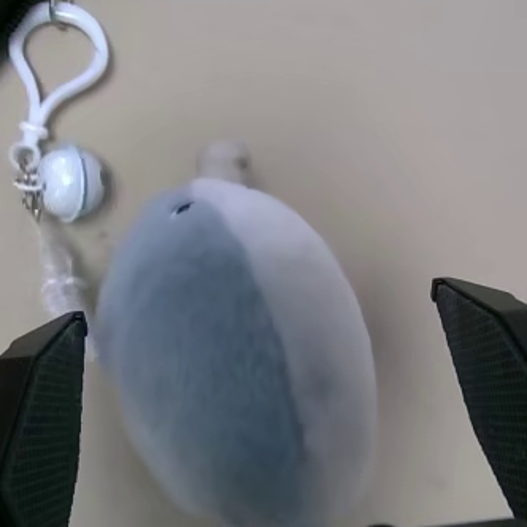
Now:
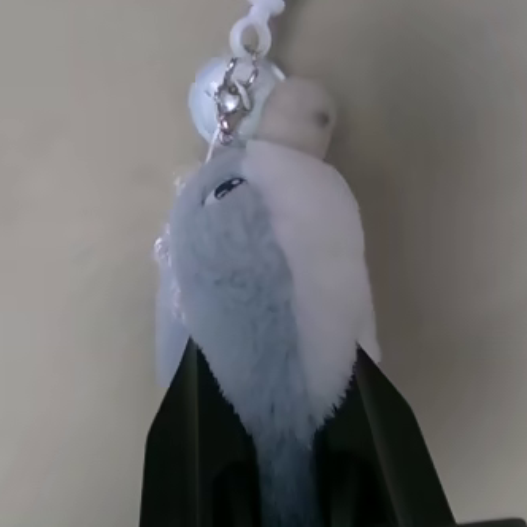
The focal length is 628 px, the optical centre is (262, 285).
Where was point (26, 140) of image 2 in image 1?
out of view
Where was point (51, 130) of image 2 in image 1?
out of view
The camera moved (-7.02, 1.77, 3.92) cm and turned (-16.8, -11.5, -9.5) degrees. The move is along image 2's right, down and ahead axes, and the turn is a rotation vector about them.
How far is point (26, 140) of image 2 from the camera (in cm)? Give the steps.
Same point in image 1: out of view, so can't triangulate
Depth by eye: about 16.4 cm
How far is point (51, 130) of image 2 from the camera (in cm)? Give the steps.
Same point in image 1: out of view, so can't triangulate
Depth by eye: about 16.3 cm
